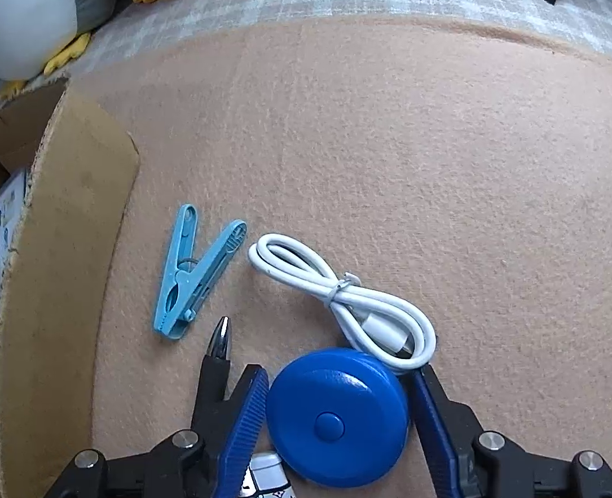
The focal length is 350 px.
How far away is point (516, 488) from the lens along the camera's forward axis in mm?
48

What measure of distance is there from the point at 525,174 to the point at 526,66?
0.077 m

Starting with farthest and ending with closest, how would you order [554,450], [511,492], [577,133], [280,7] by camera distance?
1. [280,7]
2. [577,133]
3. [554,450]
4. [511,492]

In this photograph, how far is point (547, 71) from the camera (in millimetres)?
146

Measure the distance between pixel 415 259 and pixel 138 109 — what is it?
7.07 inches

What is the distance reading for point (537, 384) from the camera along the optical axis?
107 millimetres

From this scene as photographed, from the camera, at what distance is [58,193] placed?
0.109 m

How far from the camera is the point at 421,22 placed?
167mm

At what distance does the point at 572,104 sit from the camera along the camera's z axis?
0.138 metres

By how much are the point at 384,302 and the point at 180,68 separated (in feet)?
0.606

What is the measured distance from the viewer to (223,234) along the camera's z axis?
13.4 cm

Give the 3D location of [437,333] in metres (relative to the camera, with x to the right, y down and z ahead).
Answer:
(0.049, 0.031, 0.120)

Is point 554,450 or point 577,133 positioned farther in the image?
point 577,133

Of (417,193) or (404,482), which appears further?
(417,193)

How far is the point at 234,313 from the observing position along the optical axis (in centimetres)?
13.7

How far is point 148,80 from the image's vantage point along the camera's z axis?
0.192 m

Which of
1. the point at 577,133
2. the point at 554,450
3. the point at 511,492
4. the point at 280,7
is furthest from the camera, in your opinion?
the point at 280,7

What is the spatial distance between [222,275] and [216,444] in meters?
0.080

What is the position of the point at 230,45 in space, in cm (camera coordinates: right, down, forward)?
(-4.9, -12.6, 18.5)

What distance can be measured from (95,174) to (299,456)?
0.458 feet

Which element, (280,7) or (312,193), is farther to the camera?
(280,7)

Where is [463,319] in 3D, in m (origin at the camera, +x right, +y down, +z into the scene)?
(0.059, 0.026, 0.120)

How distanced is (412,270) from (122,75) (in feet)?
0.753
